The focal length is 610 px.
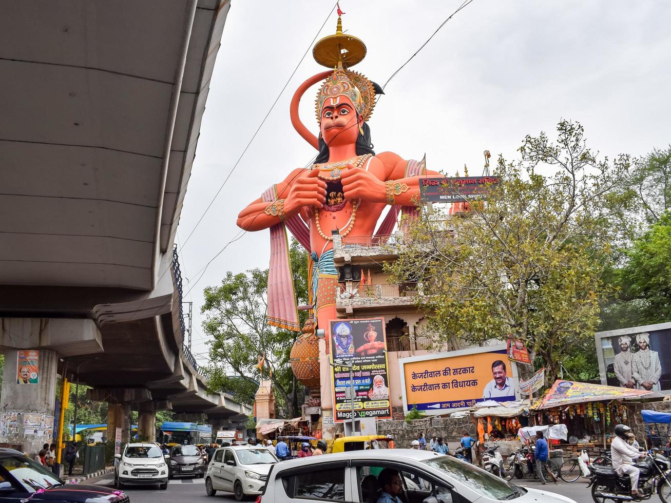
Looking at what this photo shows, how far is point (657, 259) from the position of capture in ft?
108

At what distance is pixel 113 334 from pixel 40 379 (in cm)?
691

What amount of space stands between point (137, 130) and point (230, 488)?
35.1 feet

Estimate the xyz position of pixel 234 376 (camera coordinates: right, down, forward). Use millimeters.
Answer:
(-7987, 9958, 48422)

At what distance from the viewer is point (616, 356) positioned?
26.8 metres

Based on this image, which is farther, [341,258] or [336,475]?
[341,258]

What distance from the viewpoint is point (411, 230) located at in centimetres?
2549

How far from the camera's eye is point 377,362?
29.8 meters

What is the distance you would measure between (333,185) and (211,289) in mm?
17708

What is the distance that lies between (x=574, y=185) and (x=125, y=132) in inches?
697

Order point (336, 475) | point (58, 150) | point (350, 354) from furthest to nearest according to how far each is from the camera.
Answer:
point (350, 354), point (58, 150), point (336, 475)

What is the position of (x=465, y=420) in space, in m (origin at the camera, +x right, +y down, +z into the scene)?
(5.27, 6.84, 24.85)

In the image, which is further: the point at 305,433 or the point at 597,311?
the point at 305,433

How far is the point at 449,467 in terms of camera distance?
19.6 ft

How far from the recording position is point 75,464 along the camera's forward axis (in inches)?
1517

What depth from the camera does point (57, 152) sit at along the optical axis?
404 inches

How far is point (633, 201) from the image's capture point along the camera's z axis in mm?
35134

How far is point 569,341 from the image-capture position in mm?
25686

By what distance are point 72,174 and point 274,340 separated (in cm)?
3690

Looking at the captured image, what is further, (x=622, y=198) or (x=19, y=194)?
(x=622, y=198)

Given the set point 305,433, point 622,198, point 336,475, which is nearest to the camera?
point 336,475

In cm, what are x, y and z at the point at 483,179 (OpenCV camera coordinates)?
(710, -343, 2947)

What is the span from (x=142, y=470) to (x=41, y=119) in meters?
15.0
